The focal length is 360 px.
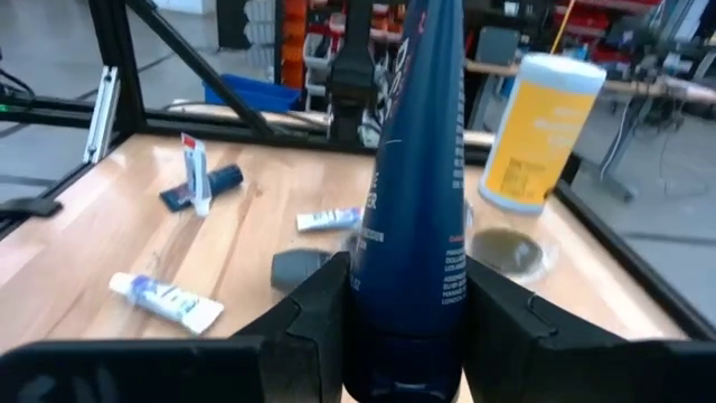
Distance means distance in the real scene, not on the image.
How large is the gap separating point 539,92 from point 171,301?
48.6cm

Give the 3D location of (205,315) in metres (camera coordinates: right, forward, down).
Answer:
(-0.135, 0.316, 0.097)

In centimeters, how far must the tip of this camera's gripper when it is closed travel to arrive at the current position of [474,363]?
3.6

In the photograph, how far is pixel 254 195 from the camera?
501mm

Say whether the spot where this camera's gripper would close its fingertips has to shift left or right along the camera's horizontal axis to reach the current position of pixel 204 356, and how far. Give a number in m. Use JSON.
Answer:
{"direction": "left", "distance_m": 0.025}

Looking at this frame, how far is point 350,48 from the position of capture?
1.820 ft

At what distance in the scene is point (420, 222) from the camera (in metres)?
0.074

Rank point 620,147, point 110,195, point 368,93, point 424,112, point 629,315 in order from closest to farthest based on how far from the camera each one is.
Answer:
point 424,112 < point 629,315 < point 110,195 < point 368,93 < point 620,147

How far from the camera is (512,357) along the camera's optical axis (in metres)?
0.065

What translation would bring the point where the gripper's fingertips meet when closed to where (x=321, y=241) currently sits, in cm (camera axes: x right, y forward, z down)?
(-5.5, 32.8, 2.6)

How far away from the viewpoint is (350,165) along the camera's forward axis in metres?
0.618

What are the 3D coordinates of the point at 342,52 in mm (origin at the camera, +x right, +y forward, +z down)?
(-25, 558, -234)

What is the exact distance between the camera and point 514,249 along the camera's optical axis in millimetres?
461

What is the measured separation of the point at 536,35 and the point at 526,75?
7.651 ft

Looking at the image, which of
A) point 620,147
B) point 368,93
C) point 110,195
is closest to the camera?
point 110,195

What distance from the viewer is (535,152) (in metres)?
0.501

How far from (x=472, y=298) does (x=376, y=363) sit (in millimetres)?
26

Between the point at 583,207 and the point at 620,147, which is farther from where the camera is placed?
the point at 620,147

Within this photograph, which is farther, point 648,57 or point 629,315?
point 648,57

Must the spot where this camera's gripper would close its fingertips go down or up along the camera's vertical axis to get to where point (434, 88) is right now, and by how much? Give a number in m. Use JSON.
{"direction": "up", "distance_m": 0.042}

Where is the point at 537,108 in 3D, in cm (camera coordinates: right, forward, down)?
(23.6, 47.6, -12.7)

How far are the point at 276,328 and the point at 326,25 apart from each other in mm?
2557

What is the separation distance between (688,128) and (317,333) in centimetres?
598.1

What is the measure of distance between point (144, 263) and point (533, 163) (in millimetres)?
501

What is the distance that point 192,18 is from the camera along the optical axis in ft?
13.611

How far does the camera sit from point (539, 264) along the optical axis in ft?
1.452

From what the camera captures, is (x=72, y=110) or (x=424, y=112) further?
(x=72, y=110)
